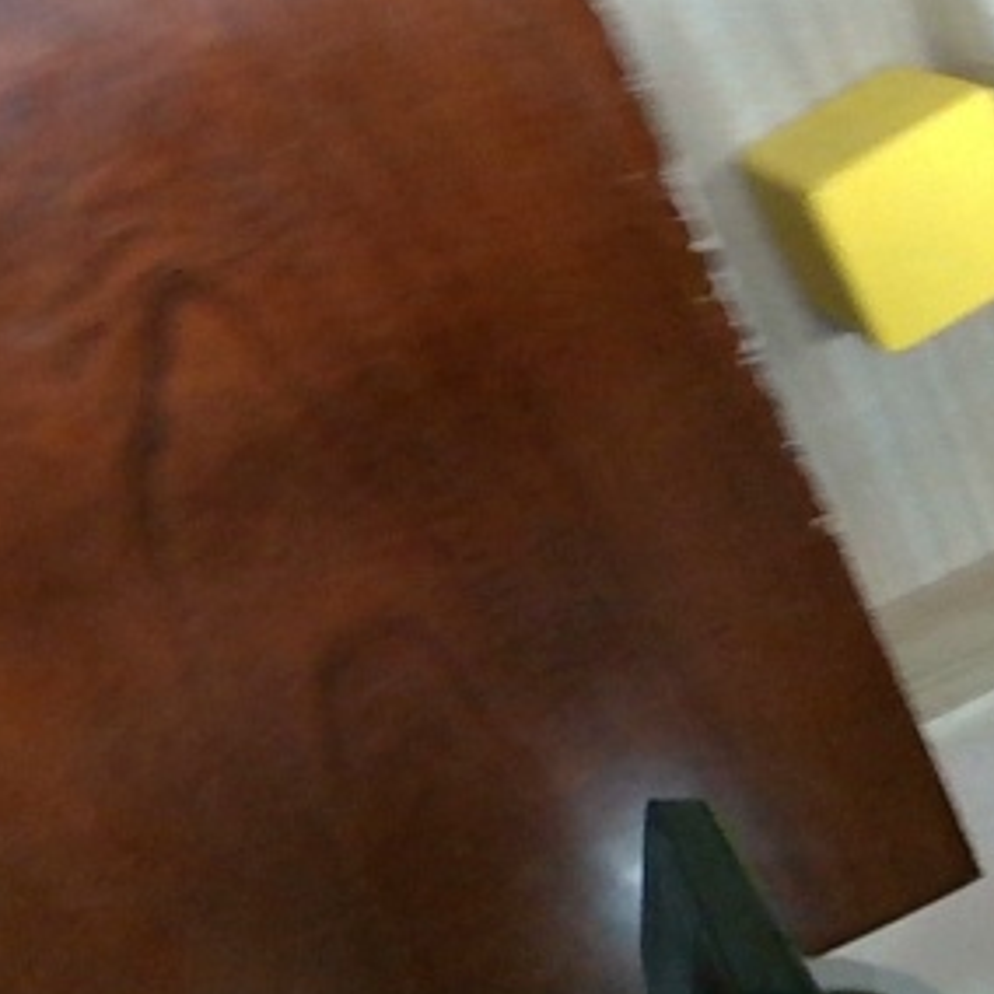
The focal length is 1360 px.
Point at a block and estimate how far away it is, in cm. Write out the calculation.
Position in the image: (901, 197)
Opposite edges: (849, 93), (969, 314)
Span in pixels = sqrt((969 - 849)**2 + (314 - 93)**2) = 251 px
Actual span ~ 6.3 cm
Depth = focal length * actual span / span in pixels = 1360 * 6.3 / 251 = 34.1 cm
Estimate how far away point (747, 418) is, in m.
0.29
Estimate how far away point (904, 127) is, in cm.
31.6
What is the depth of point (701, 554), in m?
0.30
